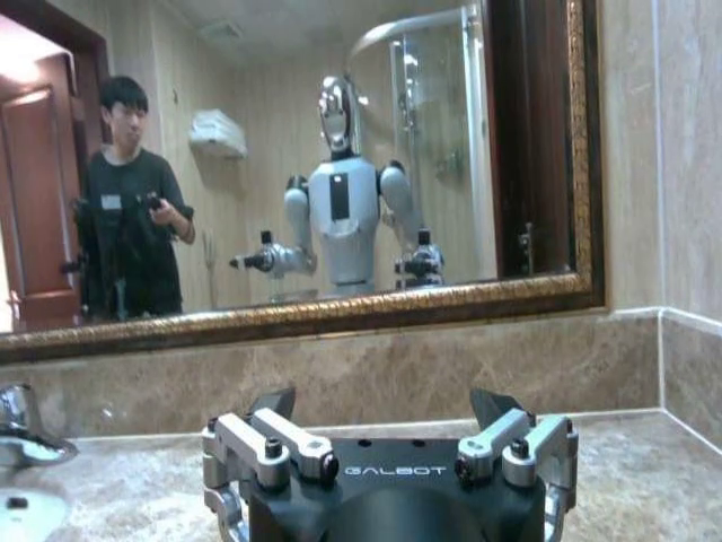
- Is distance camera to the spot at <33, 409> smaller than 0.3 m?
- No
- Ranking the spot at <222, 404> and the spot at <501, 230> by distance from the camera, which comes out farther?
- The spot at <501, 230>
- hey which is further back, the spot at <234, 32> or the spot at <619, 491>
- The spot at <234, 32>
